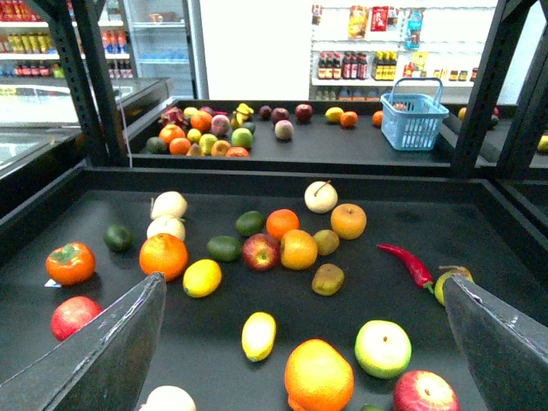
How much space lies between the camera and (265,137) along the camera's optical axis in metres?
1.565

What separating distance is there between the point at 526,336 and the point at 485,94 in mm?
982

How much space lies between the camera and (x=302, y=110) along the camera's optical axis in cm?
175.6

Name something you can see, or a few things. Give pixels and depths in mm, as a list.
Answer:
- shelf (394, 210): 957 mm
- orange (163, 253): 678 mm

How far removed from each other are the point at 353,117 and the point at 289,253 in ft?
3.789

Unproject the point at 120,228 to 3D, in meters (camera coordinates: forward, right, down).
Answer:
(0.797, -0.360, 0.043)

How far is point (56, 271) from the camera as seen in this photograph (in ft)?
2.193

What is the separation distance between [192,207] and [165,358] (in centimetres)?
49.3

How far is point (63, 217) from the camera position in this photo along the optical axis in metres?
0.941

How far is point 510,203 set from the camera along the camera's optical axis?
0.916m

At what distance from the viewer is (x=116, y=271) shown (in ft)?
2.440

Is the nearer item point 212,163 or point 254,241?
point 254,241

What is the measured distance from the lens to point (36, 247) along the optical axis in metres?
0.821

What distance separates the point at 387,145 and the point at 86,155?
3.799 ft

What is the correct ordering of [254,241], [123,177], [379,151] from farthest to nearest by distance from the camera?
1. [379,151]
2. [123,177]
3. [254,241]

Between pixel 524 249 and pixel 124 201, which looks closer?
pixel 524 249

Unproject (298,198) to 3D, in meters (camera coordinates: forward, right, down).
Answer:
(1.025, 0.074, -0.035)

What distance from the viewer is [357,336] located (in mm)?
595
